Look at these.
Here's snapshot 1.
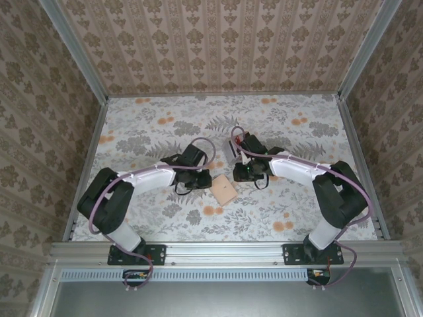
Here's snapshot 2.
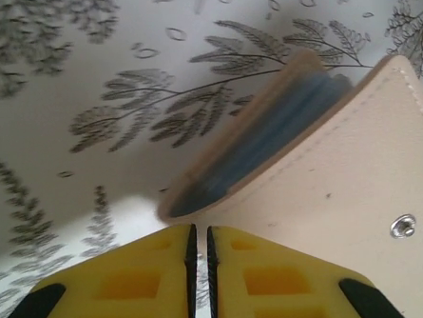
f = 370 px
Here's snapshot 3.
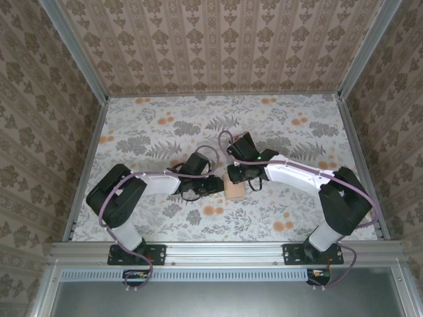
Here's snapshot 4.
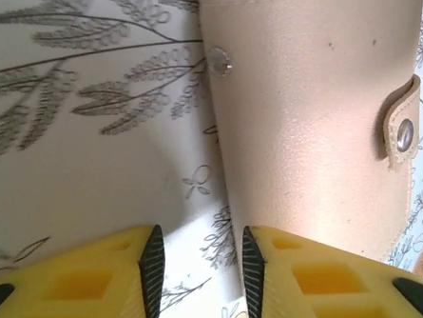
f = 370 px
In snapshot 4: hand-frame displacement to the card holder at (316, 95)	right 3 cm, up 4 cm, forward 1 cm
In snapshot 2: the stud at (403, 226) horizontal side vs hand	right
